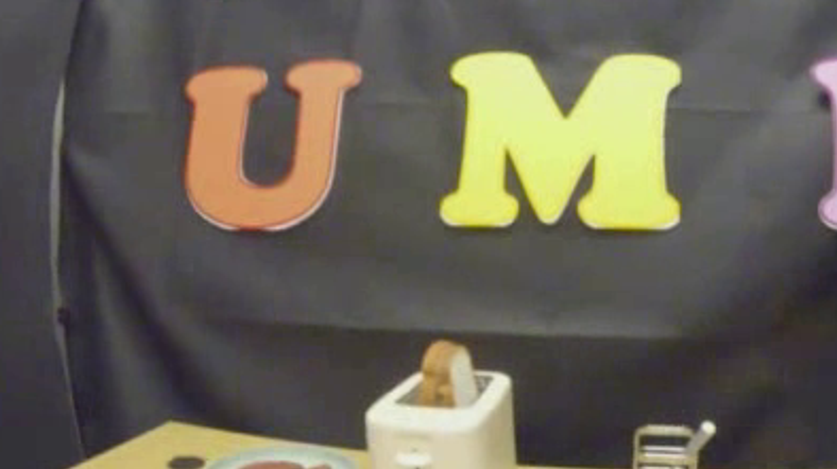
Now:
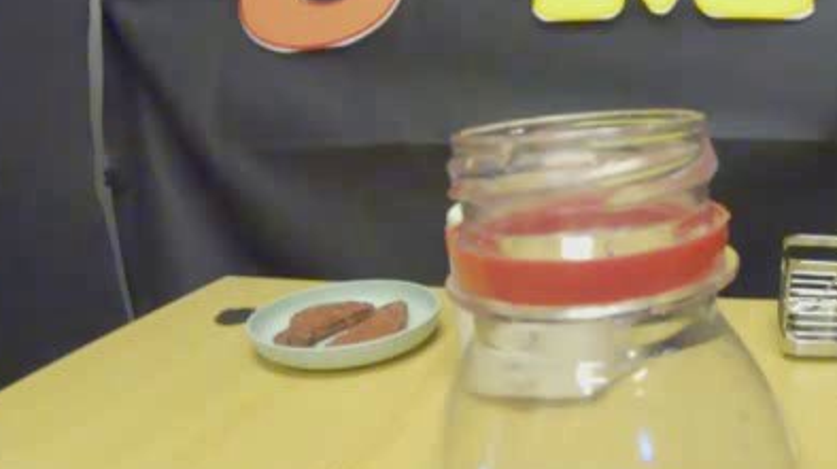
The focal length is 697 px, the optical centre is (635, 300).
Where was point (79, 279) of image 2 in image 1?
[41, 412]
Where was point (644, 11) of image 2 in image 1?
[534, 220]
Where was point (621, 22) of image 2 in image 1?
[514, 229]
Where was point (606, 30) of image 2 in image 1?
[501, 235]
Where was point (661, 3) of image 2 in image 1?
[549, 213]
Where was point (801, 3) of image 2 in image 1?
[669, 214]
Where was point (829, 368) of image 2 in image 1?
out of view
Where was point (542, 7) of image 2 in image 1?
[448, 211]
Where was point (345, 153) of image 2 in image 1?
[278, 325]
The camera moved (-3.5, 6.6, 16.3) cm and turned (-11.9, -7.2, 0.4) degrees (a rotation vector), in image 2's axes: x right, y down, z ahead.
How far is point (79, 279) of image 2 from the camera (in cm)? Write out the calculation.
Same point in image 1: (41, 412)
Lens distortion: too large to triangulate
Depth by eye ≈ 87.8 cm
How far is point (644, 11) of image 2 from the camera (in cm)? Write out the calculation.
Same point in image 1: (534, 220)
Lens distortion: too large to triangulate
Depth by eye ≈ 75.3 cm
